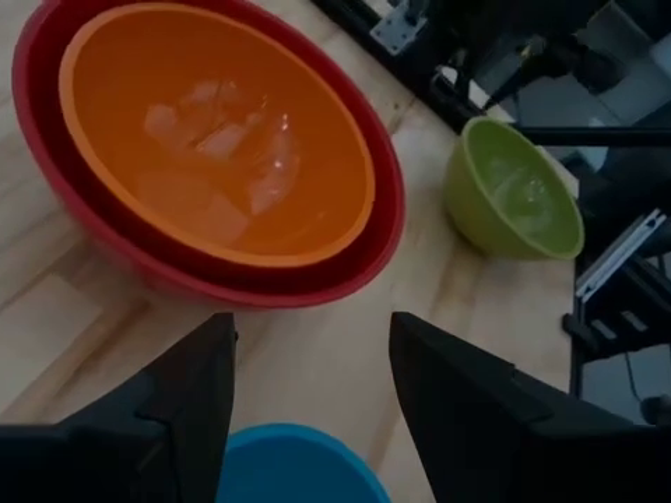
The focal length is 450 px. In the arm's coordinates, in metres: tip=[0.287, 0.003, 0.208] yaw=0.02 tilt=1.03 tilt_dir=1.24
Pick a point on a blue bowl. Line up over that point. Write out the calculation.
Blue bowl: pixel (298, 468)
Where the gripper would land: (115, 468)
Offset right in the picture ≈ 0.098 m
Offset up in the picture ≈ 0.001 m
Picture right, in the arm's axes = (cos(yaw), sin(yaw)) = (cos(0.02), sin(0.02)) = (1.000, 0.020)
Picture up, in the arm's axes = (-sin(yaw), cos(yaw)) = (-0.020, 1.000)
Move = offset right × picture right + offset up × picture up = 0.098 × (1.000, 0.020) + 0.001 × (-0.020, 1.000) = (0.098, 0.003) m
Target = tip + move = (0.287, 0.003) + (0.098, 0.003) = (0.385, 0.006) m
Distance to move = √(0.098² + 0.003²) = 0.098 m
Lined up before moving (within 0.02 m)? 0.098 ≥ 0.02, so no
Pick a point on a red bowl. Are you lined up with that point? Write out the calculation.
Red bowl: pixel (53, 154)
Where the gripper would land: (115, 468)
Offset right in the picture ≈ -0.079 m
Offset up in the picture ≈ 0.128 m
Picture right, in the arm's axes = (cos(yaw), sin(yaw)) = (cos(0.02), sin(0.02)) = (1.000, 0.020)
Picture up, in the arm's axes = (-sin(yaw), cos(yaw)) = (-0.020, 1.000)
Move = offset right × picture right + offset up × picture up = -0.079 × (1.000, 0.020) + 0.128 × (-0.020, 1.000) = (-0.082, 0.126) m
Target = tip + move = (0.287, 0.003) + (-0.082, 0.126) = (0.205, 0.129) m
Distance to move = √((-0.082)² + 0.126²) = 0.150 m
Lined up (within 0.02 m)? 0.150 ≥ 0.02, so no
